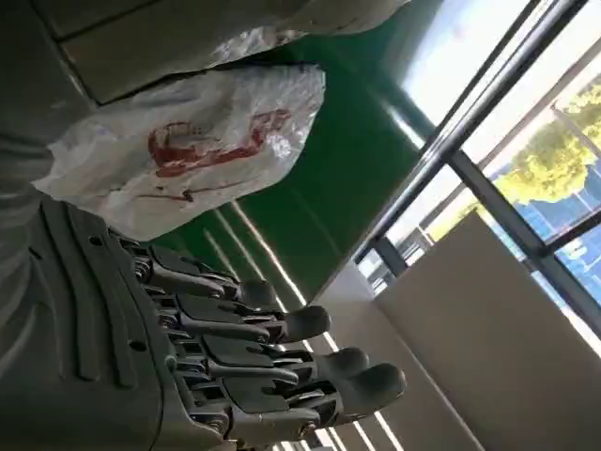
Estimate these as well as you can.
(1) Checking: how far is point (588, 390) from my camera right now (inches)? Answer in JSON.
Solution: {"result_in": 111.9}
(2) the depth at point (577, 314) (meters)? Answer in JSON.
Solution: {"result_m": 2.781}
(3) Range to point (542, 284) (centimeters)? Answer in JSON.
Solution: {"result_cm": 293.0}
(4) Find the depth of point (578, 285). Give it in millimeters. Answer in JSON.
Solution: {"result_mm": 2822}
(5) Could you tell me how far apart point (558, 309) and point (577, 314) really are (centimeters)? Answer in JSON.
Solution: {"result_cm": 12.7}
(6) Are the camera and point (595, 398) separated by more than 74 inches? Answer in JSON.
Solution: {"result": true}
